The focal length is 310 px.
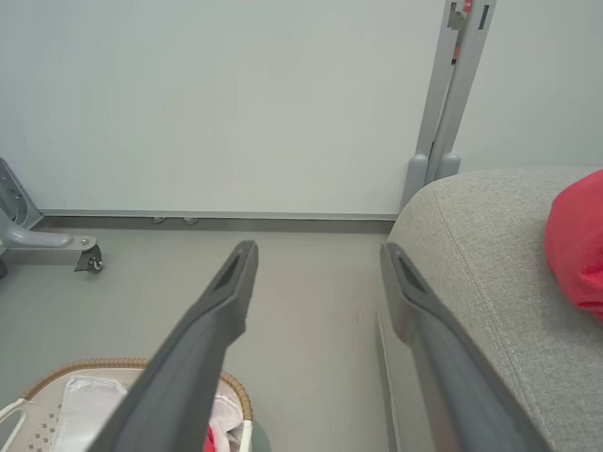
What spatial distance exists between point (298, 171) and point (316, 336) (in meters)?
0.34

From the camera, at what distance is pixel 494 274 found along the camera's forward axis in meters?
0.26

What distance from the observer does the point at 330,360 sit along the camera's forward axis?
1.783 feet

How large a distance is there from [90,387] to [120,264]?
39.1 cm

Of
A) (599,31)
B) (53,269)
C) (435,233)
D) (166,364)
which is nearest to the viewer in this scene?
(166,364)

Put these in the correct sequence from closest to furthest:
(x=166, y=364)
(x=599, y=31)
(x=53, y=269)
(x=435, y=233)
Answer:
(x=166, y=364) < (x=435, y=233) < (x=599, y=31) < (x=53, y=269)

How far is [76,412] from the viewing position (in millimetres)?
404

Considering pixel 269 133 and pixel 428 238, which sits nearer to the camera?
pixel 428 238

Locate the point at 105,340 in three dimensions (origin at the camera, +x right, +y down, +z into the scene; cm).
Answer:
(-37.6, 22.0, 59.1)

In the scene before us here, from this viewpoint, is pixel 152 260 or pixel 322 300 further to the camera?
pixel 152 260

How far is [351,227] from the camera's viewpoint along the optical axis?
0.82 metres

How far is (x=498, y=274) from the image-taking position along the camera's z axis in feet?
0.84

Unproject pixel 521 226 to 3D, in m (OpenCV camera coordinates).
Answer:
(0.206, 0.001, 0.282)

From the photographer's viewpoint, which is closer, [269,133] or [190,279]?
[269,133]

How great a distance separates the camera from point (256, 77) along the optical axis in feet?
1.84

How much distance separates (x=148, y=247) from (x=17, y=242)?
0.27m

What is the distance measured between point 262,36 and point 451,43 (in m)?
0.32

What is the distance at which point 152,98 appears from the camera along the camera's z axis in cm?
59.8

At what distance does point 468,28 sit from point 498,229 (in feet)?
1.31

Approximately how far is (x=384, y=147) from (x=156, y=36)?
1.524 ft

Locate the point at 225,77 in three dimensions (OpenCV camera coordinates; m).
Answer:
(-0.140, -0.273, 0.566)

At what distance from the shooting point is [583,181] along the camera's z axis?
0.726 ft

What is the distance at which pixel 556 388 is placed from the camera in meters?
0.18
